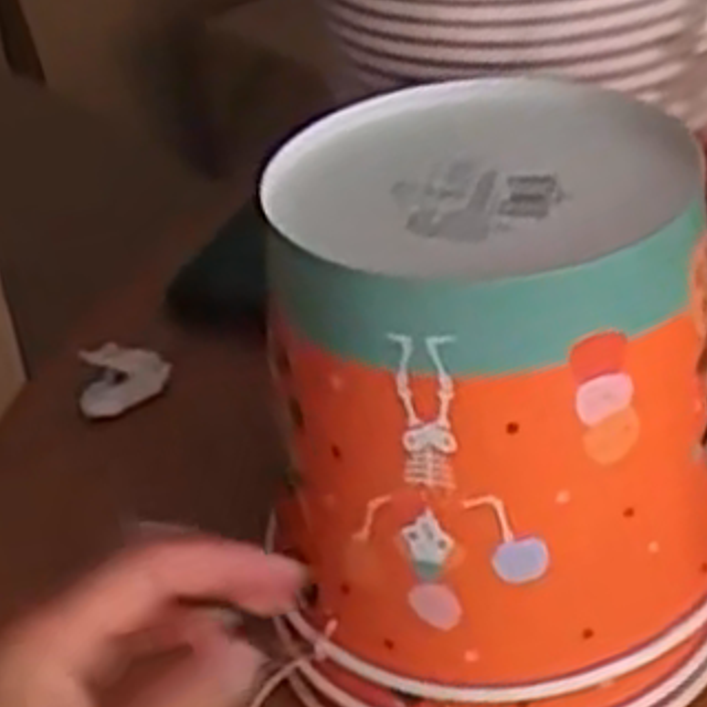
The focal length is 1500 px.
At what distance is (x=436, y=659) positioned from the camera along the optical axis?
447 mm

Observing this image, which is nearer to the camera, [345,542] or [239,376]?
[345,542]

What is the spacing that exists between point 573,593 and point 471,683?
0.139 ft

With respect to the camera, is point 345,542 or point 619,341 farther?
point 345,542

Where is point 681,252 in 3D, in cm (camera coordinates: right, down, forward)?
(8.9, -2.7, 40.2)

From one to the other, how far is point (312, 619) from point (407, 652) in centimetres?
3.3

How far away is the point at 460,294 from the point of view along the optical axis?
0.389m

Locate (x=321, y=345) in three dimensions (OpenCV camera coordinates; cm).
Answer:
(-0.9, -0.2, 42.0)

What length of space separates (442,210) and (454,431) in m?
0.075

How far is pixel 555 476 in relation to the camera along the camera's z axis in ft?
1.356

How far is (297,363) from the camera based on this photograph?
1.411ft

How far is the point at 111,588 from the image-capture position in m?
0.395

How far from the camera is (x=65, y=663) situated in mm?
389

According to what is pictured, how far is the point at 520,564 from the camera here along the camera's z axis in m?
0.425

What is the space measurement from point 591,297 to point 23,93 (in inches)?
32.65

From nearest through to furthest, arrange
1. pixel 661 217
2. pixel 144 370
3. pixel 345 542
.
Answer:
1. pixel 661 217
2. pixel 345 542
3. pixel 144 370

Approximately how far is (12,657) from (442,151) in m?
0.197

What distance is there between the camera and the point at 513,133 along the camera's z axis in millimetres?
460

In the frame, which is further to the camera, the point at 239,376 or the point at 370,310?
the point at 239,376

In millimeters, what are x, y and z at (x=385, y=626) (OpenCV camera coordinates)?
(10, 82, 452)

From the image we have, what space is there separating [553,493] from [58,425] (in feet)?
1.047

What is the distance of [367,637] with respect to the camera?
458 mm

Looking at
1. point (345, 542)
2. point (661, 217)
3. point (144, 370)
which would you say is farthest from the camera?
point (144, 370)
